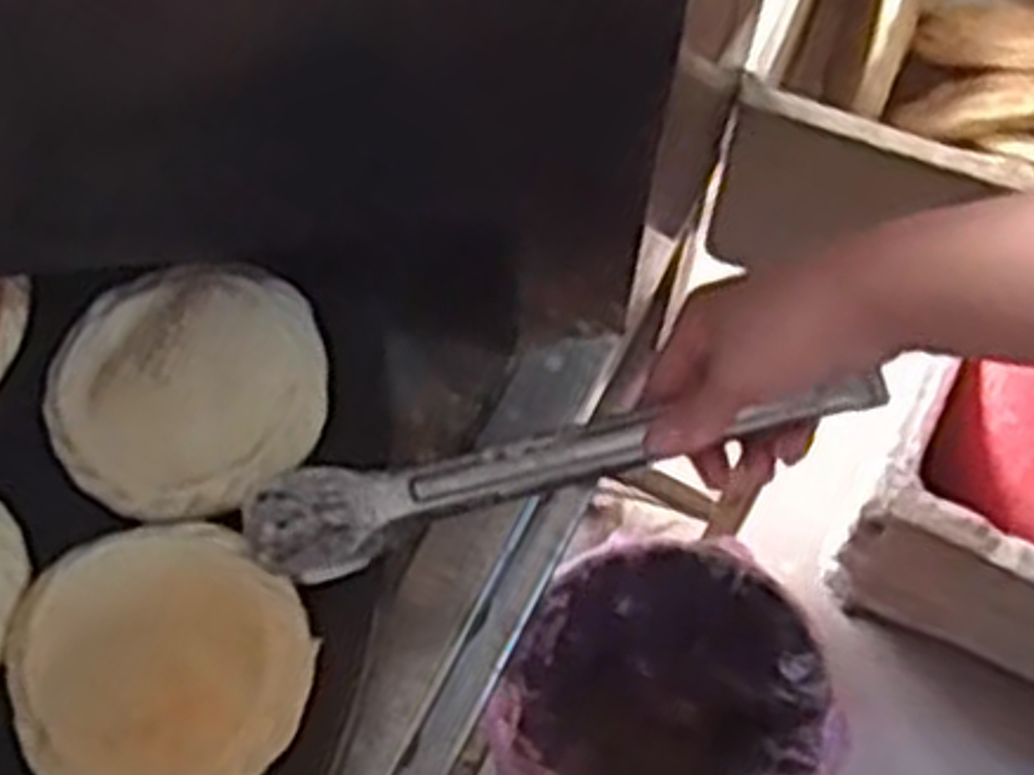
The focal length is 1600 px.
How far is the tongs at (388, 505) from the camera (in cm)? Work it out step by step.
Opposite edges: (264, 567), (880, 371)
True size ≈ 27.3 cm
Size in pixels = √((880 − 264)² + (567 − 371)²) = 646 px
Distance = focal length × true size / size in pixels = 1600 × 27.3 / 646 = 67.6 cm
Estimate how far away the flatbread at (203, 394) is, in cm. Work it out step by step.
Opposite edges: (44, 392), (329, 392)
True size ≈ 13.6 cm
Size in pixels = 329 − 44 = 285 px
Distance = focal length × true size / size in pixels = 1600 × 13.6 / 285 = 76.4 cm
